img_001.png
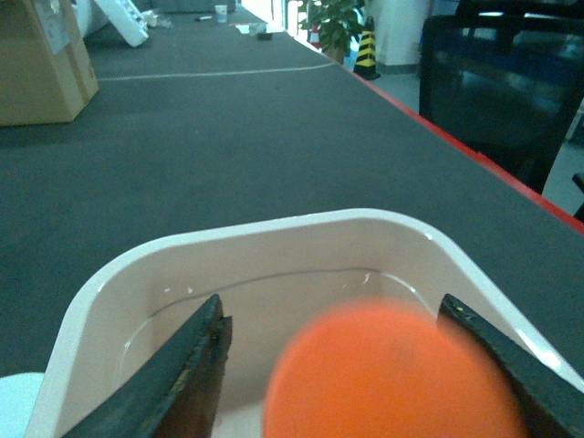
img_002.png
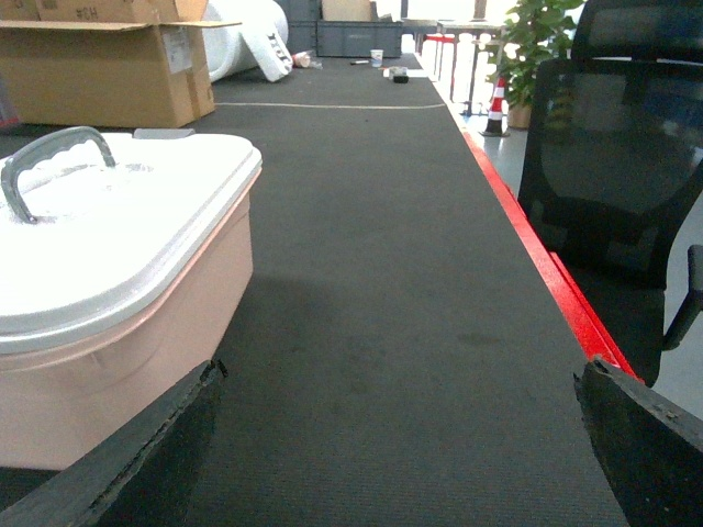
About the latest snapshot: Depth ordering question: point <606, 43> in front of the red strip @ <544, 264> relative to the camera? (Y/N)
N
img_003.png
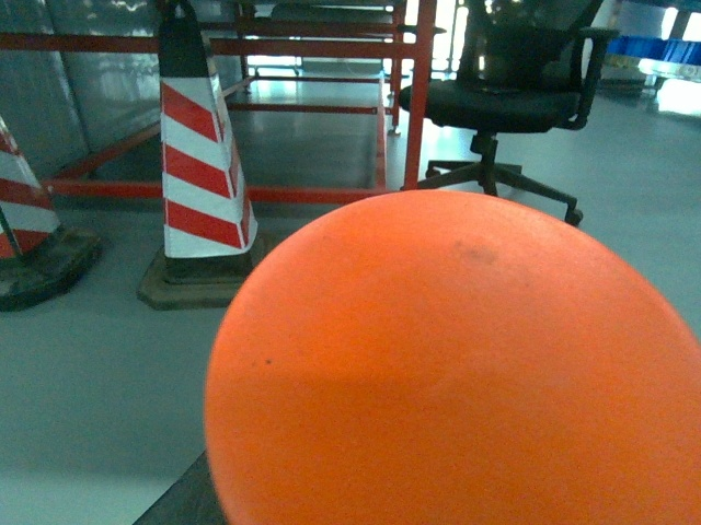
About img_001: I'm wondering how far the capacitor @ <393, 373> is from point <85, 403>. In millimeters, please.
Roughly 170 mm.
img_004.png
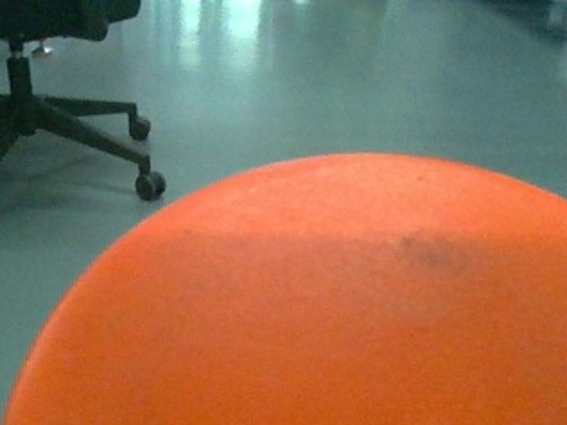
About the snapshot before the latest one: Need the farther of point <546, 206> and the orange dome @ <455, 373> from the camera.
The farther one is point <546, 206>.
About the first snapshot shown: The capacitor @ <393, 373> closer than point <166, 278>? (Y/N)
Y
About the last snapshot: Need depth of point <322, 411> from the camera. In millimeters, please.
Roughly 71 mm.
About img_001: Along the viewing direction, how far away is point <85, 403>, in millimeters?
I'd estimate 176 mm.
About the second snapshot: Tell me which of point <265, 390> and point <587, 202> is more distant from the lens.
Point <587, 202> is further.
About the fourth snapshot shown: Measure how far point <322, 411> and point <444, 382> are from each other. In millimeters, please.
About 13 mm.
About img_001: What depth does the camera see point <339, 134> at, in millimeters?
Roughly 784 mm from the viewpoint.
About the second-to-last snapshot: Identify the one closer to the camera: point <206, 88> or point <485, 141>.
Should be point <206, 88>.
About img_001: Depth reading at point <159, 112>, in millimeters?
875 mm.
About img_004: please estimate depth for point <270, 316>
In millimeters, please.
About 80 mm from the camera.
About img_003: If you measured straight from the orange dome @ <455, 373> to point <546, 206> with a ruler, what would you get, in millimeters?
1825 mm or so.
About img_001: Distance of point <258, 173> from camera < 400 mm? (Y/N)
N
